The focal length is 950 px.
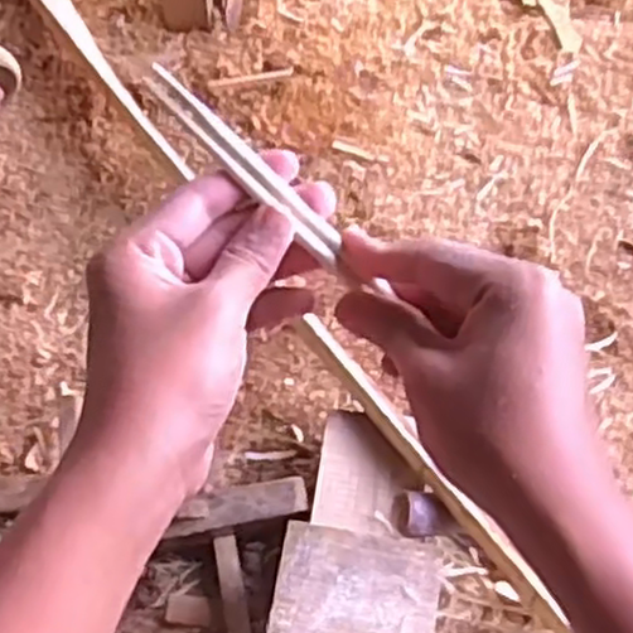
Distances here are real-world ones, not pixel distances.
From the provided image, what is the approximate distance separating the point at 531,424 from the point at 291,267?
0.413 feet

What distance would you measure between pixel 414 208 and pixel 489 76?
198mm

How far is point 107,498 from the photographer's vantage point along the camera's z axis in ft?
1.113

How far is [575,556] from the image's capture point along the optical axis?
0.320 m

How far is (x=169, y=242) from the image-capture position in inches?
15.41

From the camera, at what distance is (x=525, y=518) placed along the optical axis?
0.331 meters

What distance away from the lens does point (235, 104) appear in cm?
105.2

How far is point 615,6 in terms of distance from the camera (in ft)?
3.719

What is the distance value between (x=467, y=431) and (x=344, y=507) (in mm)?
426

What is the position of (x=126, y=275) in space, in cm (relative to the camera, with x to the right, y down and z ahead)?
(-7.3, -1.5, 37.2)

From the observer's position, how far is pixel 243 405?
2.851 feet

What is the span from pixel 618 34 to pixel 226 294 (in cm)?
88.6

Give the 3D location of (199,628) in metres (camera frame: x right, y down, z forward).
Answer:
(-0.095, 0.255, 0.762)

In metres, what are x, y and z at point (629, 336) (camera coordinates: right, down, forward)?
(0.303, 0.020, 0.911)

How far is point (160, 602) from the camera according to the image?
77.4 cm

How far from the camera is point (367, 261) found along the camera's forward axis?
1.299 feet
